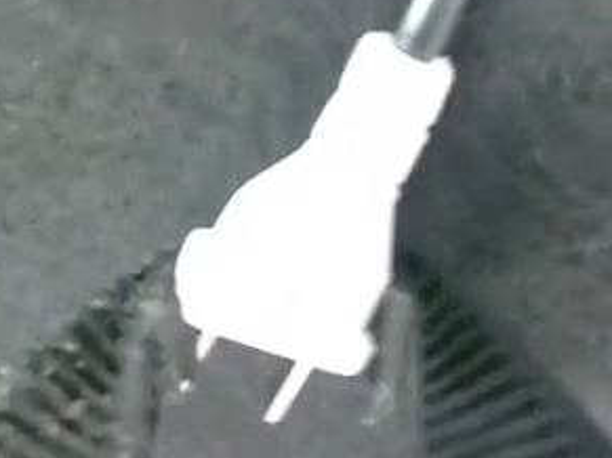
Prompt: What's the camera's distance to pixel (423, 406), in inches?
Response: approximately 3.9in

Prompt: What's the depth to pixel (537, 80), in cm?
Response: approximately 10.2cm

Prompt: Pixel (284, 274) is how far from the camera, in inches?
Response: approximately 4.2in

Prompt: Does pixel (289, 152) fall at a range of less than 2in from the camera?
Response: nope

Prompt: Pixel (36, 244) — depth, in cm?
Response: approximately 12.4cm

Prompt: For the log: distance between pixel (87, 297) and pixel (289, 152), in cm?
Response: approximately 3.7cm

